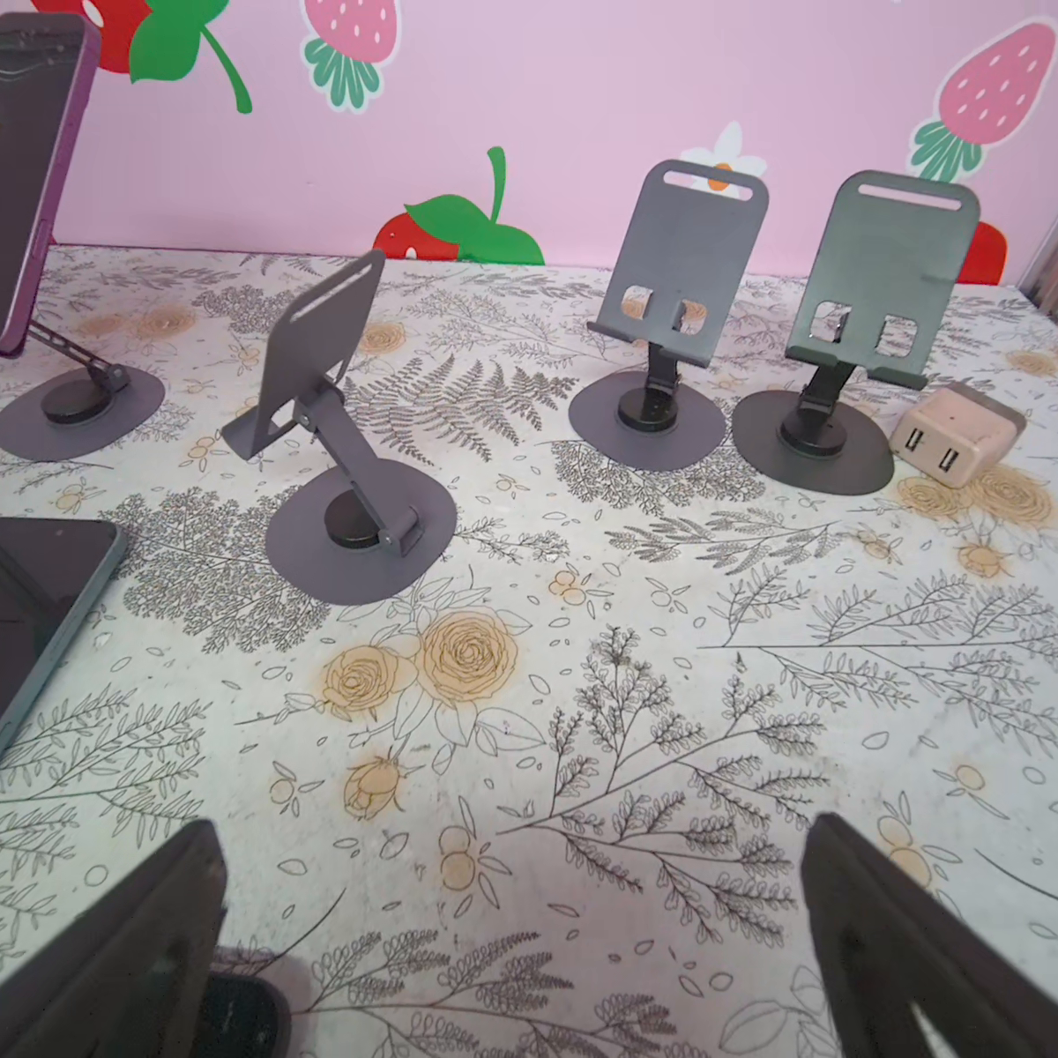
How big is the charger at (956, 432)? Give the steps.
Real size ≈ 4.8 cm
Opposite edges: (931, 475), (980, 393)
Size in pixels = √((980 - 931)² + (475 - 393)²) = 96 px
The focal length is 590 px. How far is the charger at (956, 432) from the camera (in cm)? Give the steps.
Depth = focal length × real size / size in pixels = 590 × 4.8 / 96 = 29.5 cm
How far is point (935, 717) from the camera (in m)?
0.217
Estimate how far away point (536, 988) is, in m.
0.163
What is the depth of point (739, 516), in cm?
28.5
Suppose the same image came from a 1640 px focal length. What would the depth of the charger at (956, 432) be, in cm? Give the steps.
Depth = focal length × real size / size in pixels = 1640 × 4.8 / 96 = 82.0 cm
